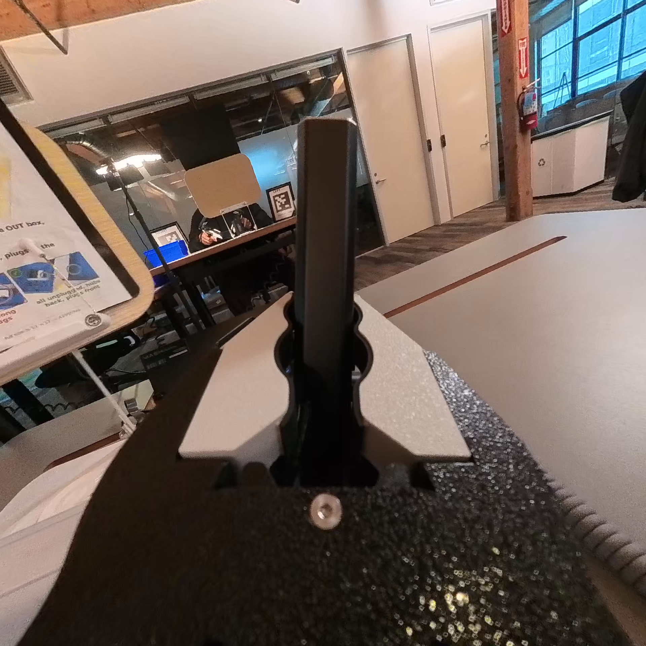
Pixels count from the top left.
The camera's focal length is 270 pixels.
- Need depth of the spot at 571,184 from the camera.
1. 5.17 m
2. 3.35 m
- 2
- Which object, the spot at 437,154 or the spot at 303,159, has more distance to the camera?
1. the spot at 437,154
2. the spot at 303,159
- 1
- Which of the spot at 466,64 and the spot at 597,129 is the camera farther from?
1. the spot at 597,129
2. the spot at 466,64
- 2
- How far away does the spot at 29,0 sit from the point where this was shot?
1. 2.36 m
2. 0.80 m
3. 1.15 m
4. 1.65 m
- 1
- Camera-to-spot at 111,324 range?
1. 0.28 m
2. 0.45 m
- 1
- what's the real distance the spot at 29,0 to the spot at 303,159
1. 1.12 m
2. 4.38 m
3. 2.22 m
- 2
